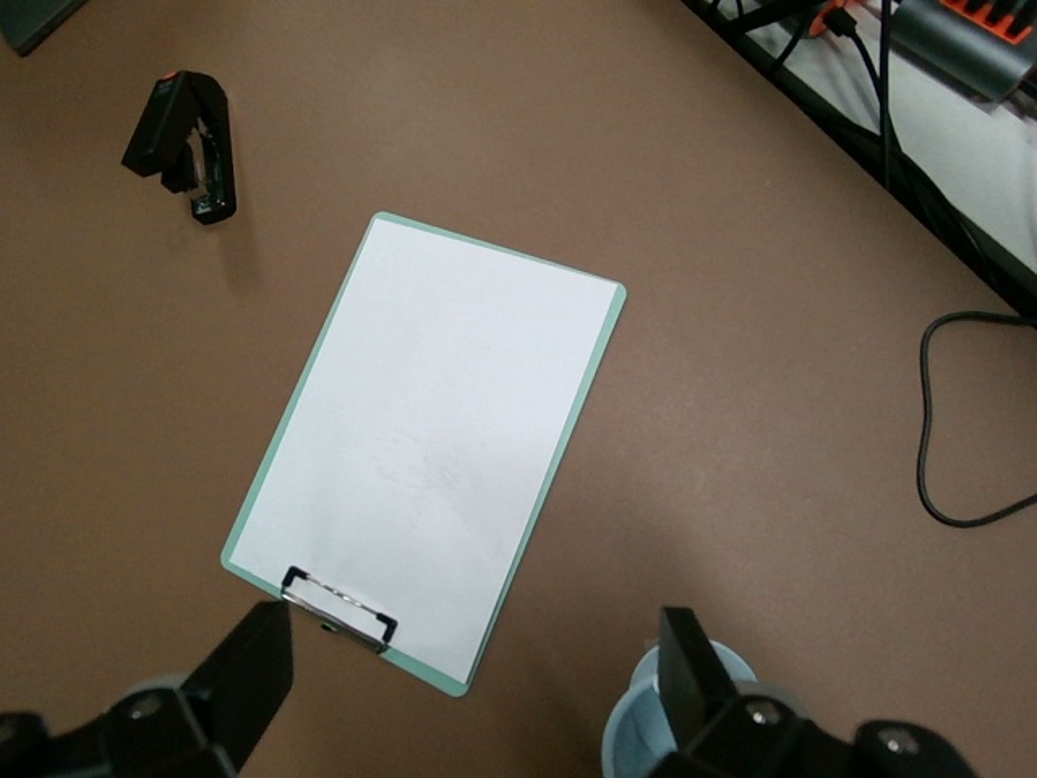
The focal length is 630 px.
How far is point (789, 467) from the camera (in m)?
0.401
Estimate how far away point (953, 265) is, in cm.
40.2
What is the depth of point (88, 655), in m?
0.501
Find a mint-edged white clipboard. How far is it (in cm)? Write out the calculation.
Pixel: (412, 461)
Edges: (343, 624), (497, 247)
Apparent size = √((497 − 343)² + (624 − 247)²) = 407 px
Real size ≈ 30.0 cm
Depth = focal length × real size ÷ apparent size = 630 × 30.0 ÷ 407 = 46.4 cm
